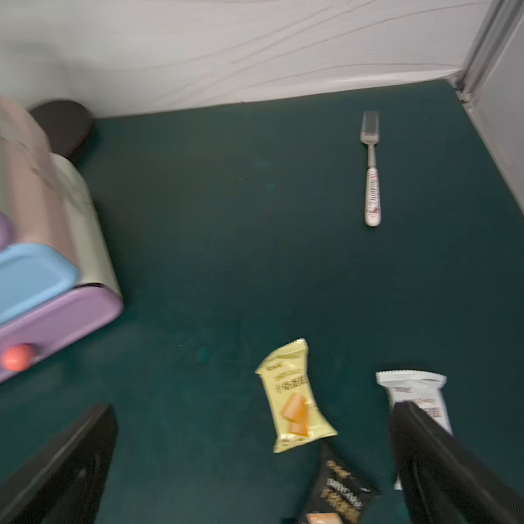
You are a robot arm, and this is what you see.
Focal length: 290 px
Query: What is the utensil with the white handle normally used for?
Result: It is normally used for picking up and eating food.
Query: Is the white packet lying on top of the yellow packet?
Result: No, the white packet is lying apart from the yellow one.
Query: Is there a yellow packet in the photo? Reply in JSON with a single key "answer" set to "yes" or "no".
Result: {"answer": "yes"}
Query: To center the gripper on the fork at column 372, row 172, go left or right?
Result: Right
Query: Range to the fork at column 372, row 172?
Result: 40.0 centimetres
